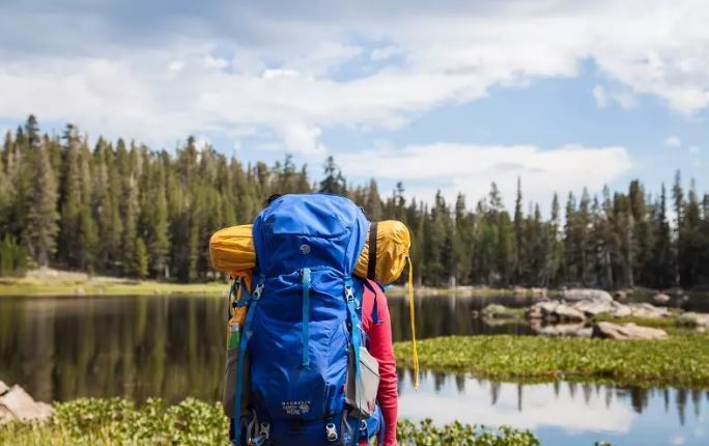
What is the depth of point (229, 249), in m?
3.95
